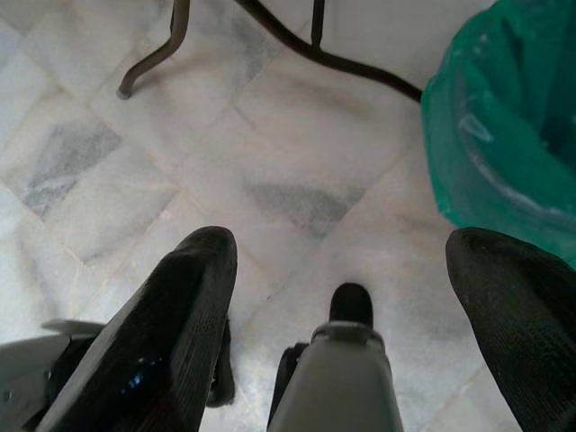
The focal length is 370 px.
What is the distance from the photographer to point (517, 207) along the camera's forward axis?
1.153ft

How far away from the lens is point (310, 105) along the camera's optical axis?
0.695m

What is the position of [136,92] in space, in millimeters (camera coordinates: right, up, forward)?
(-331, 264, 788)

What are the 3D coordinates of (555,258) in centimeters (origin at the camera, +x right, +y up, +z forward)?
(5.3, -0.9, 7.2)

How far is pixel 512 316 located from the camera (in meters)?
0.071

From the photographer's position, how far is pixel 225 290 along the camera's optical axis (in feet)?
0.288

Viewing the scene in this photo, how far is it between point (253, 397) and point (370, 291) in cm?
27.1

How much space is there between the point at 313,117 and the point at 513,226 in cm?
41.6

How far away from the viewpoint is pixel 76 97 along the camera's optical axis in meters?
0.824

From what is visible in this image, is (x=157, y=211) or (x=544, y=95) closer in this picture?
(x=544, y=95)

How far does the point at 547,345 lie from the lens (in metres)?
0.062

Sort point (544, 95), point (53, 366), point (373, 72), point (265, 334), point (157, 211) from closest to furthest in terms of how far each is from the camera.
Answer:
point (53, 366) → point (544, 95) → point (373, 72) → point (265, 334) → point (157, 211)

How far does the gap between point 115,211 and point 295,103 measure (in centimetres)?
42.4

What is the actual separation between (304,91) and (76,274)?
58.6cm

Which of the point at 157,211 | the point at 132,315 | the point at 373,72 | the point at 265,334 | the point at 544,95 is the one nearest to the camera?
the point at 132,315

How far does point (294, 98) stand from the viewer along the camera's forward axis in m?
0.704

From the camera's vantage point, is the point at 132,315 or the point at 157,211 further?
the point at 157,211

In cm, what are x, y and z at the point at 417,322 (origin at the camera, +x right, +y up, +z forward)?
(21.1, -17.9, 59.7)

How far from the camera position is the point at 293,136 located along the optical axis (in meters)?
0.692

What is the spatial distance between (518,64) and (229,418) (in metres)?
0.665

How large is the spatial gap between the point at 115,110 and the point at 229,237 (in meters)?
0.817

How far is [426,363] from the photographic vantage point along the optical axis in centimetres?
58.5

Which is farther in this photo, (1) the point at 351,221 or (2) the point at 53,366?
(1) the point at 351,221
